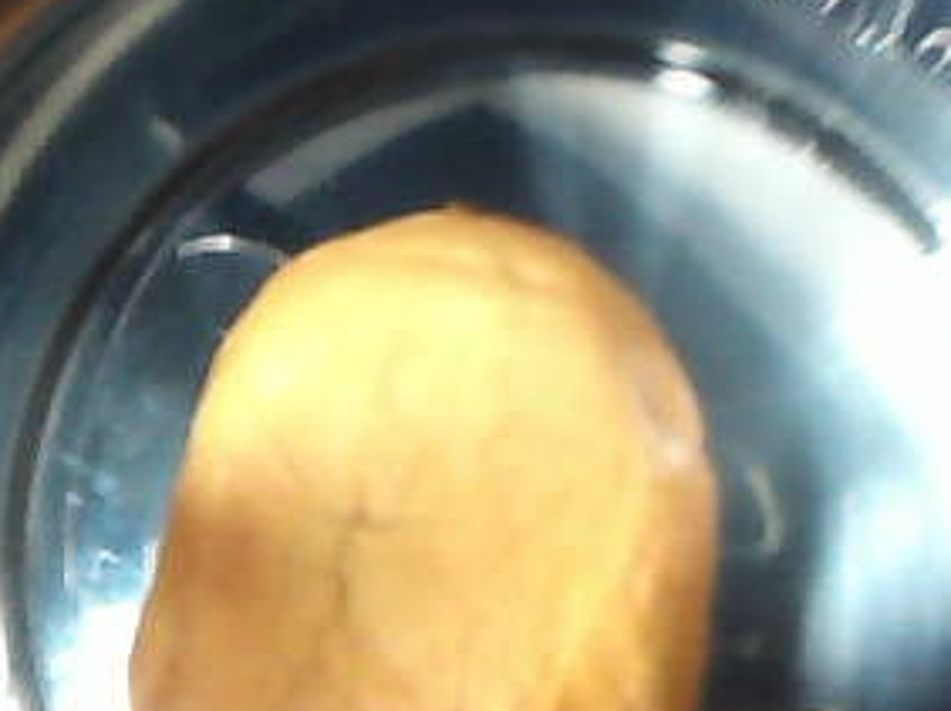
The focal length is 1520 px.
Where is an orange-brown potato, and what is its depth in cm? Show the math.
Position in the image: (426, 618)
Opposite edges: (140, 622), (698, 698)
Size in pixels = √((698 - 140)² + (698 - 622)²) = 563 px
True size ≈ 4.9 cm
Distance = focal length · true size / size in pixels = 1520 · 4.9 / 563 = 13.2 cm
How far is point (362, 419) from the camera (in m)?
0.13
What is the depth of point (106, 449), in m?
0.20
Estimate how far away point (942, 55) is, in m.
0.19
